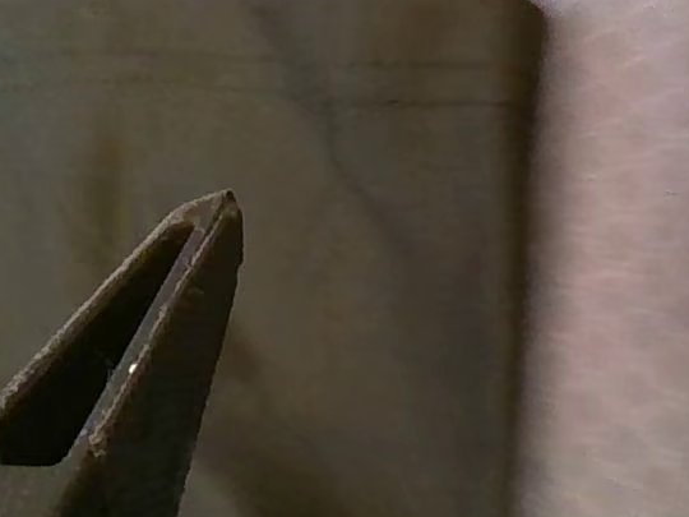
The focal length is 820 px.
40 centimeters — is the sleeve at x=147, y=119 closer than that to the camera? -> yes
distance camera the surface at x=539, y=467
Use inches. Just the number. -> 5.2
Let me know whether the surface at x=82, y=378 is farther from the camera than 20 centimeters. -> no
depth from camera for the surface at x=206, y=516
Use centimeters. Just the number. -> 15.4
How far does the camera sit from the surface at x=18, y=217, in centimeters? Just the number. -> 18.3
